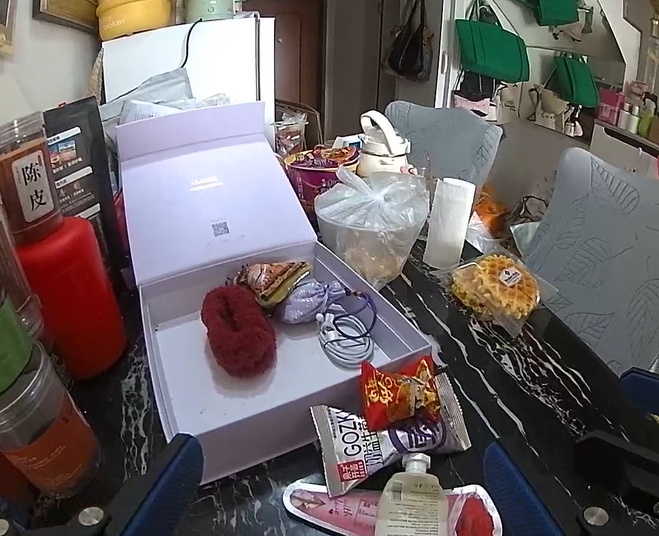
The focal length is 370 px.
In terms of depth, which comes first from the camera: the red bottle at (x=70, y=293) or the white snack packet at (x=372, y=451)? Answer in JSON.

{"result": "white snack packet"}

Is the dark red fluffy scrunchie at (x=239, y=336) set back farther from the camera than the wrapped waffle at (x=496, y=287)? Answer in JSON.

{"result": false}

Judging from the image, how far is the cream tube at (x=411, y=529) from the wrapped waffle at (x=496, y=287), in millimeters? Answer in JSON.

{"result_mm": 287}

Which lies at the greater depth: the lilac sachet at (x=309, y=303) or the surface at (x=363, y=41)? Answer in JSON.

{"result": "surface at (x=363, y=41)"}

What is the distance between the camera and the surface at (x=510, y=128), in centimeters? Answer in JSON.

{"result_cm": 212.4}

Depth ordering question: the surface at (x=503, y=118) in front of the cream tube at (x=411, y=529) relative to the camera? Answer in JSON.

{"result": false}

